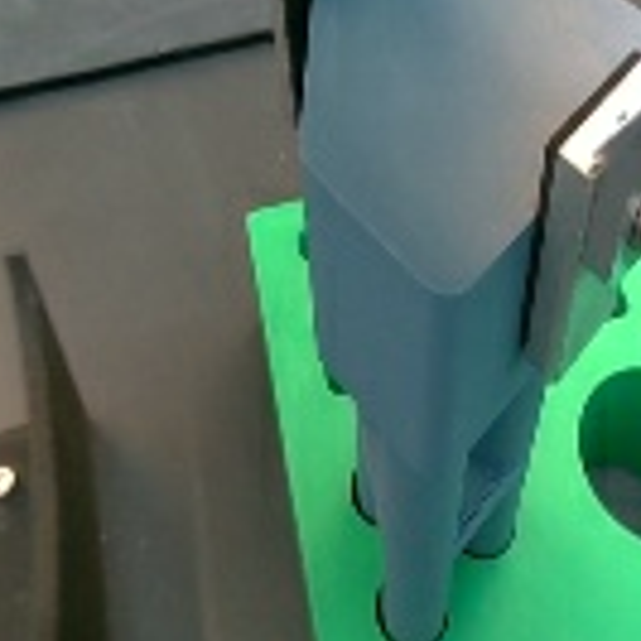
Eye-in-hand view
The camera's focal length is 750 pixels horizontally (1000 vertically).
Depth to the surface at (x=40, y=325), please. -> 266 mm
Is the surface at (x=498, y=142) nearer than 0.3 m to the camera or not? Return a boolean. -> true
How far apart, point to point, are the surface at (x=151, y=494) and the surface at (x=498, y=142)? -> 218 mm
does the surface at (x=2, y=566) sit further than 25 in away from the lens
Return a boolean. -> false
